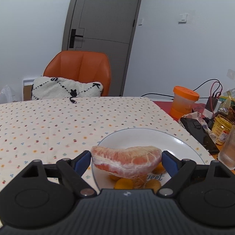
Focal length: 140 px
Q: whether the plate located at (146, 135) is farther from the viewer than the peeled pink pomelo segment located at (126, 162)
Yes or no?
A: yes
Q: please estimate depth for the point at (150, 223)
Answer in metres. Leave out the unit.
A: 0.038
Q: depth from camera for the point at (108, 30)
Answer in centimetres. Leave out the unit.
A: 140.6
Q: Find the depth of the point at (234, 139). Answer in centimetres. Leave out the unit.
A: 23.0
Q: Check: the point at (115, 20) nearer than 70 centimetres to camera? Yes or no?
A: no
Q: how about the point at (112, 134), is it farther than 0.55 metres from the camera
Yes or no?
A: no
